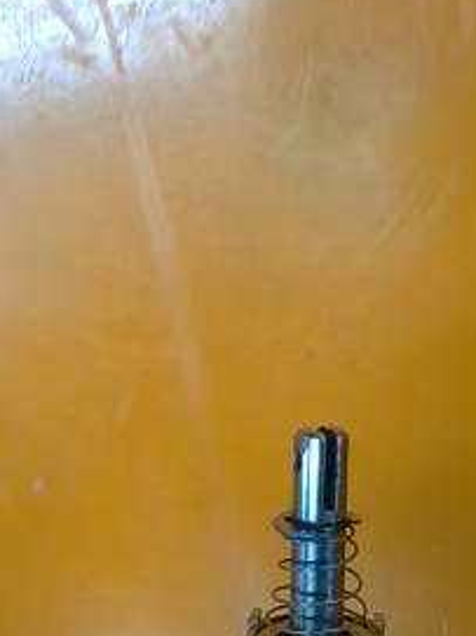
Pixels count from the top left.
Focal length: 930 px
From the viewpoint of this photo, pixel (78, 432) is 17.3 cm away.
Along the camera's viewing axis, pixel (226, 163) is 15.7 cm out.
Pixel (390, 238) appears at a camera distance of 15.5 cm.
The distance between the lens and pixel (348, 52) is 15.0 cm.
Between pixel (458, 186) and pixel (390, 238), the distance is 1.4 cm.
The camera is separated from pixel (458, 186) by 15.1 cm.
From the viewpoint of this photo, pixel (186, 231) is 16.1 cm away.
